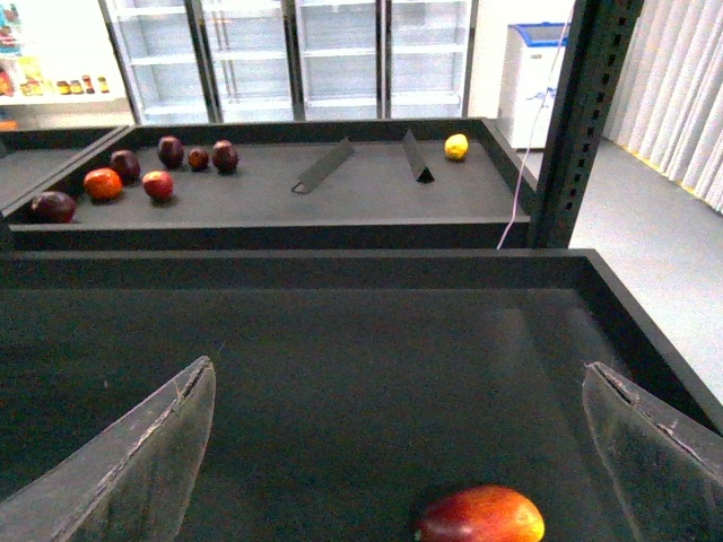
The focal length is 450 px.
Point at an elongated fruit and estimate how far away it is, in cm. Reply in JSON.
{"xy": [480, 516], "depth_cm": 41.8}
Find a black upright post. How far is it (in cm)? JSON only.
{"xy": [576, 125], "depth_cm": 66.3}
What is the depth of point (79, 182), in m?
1.135
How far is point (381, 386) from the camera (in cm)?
61.6
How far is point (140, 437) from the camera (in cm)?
7.2
